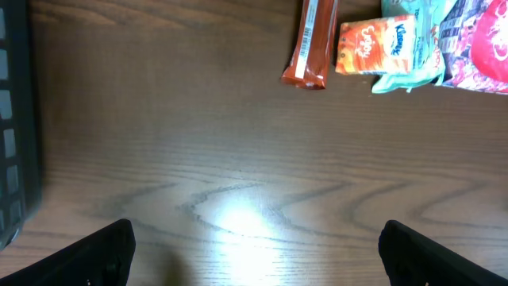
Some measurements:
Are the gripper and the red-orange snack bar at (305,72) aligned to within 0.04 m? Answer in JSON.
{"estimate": false}
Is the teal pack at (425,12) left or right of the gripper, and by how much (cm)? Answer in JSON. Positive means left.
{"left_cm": -17.2}
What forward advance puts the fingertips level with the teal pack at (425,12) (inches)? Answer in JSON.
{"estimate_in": 8.7}
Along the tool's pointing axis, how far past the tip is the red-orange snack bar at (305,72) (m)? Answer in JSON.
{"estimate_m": 0.218}
